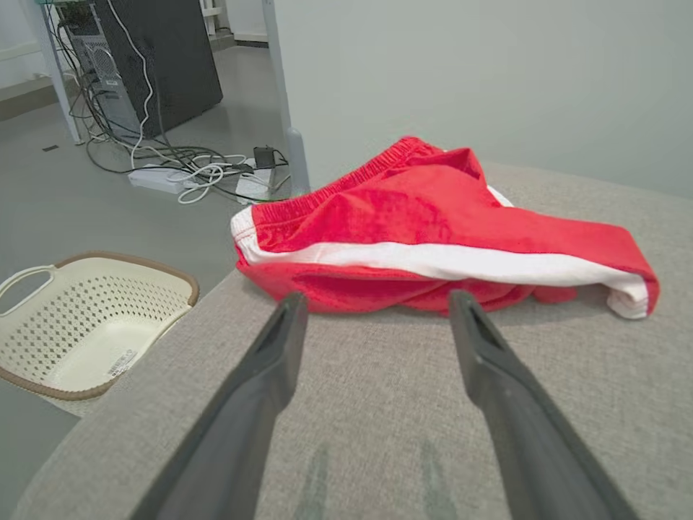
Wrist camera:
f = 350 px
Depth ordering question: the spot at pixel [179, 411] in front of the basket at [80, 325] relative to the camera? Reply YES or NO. YES
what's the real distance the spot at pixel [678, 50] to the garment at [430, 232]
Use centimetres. 53.2 cm
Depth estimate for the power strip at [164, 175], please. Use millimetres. 1167 mm
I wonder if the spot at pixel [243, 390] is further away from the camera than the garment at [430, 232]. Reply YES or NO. NO
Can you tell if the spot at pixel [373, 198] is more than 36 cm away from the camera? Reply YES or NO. NO
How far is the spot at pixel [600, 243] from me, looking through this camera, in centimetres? 19.2 cm
